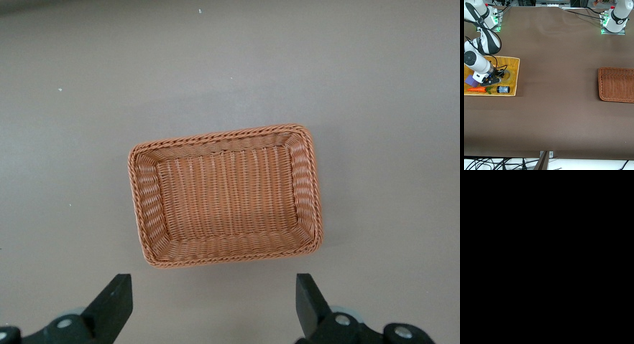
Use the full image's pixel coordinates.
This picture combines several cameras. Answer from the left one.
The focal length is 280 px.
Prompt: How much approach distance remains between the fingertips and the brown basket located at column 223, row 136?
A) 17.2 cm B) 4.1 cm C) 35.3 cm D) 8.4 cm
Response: C

